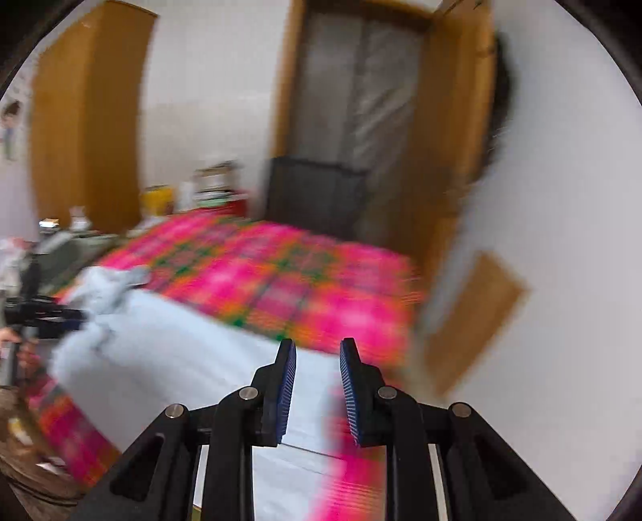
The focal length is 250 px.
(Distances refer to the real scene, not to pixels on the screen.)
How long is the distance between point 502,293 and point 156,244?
3.663 feet

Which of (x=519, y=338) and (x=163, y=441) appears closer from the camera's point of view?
(x=163, y=441)

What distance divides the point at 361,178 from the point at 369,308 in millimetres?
570

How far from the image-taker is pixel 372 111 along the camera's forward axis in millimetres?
1325

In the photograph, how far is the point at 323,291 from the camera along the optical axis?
48.7cm

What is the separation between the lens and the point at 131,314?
33.6 cm

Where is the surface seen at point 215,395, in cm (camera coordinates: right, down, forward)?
(-13.4, 14.6, 26.7)

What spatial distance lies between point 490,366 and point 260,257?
86.8 cm

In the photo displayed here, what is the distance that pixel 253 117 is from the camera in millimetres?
1122

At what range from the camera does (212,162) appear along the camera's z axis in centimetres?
118.2

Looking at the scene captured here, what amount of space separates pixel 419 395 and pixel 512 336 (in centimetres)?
54.5

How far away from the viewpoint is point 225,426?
0.061 m

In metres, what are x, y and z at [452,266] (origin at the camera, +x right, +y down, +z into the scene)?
(0.646, -0.071, 1.098)

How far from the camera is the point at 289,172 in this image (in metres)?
0.907

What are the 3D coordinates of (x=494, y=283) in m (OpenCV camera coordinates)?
(0.650, 0.009, 0.758)

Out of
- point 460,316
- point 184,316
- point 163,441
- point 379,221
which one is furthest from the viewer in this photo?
point 379,221

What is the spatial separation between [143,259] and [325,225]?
0.659 metres

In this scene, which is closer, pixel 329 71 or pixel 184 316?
pixel 184 316

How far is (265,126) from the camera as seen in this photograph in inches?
45.60

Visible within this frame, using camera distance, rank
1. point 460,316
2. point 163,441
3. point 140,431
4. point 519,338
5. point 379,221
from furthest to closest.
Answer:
point 379,221
point 460,316
point 519,338
point 140,431
point 163,441

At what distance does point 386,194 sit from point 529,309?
4.291 ft

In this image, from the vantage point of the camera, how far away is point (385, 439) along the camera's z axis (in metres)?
0.064

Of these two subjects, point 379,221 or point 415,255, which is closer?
point 415,255
